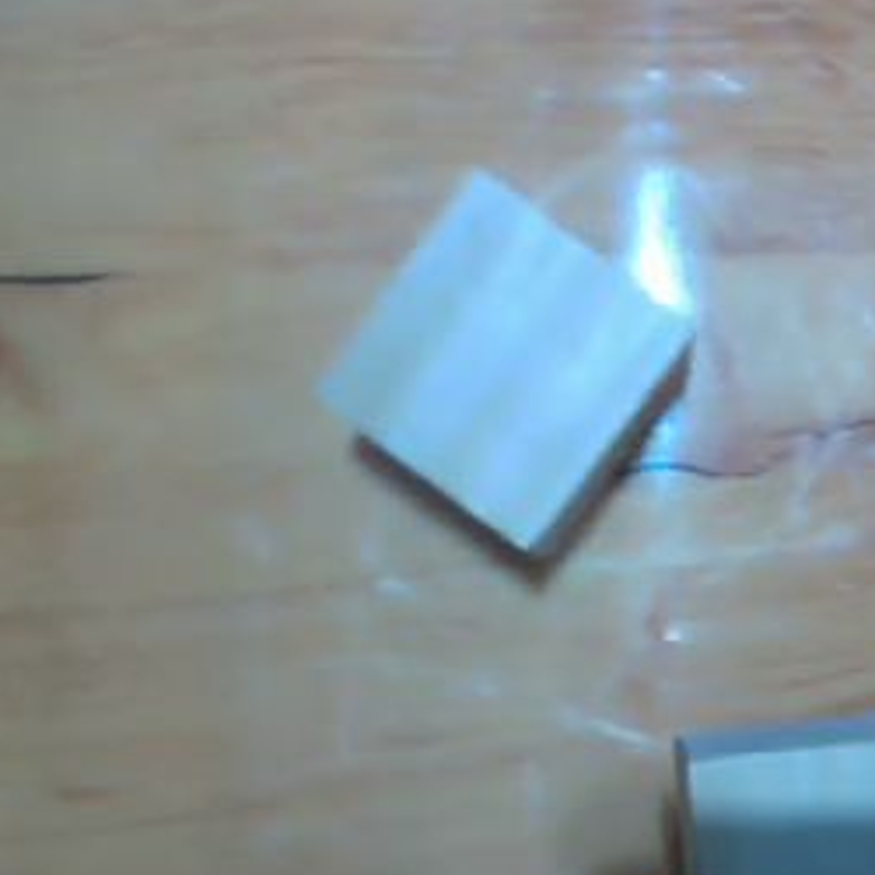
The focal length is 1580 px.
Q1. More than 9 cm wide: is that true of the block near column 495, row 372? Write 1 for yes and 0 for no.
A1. 0

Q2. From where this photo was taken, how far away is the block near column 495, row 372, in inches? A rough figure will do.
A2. It's roughly 13 in from the lens.

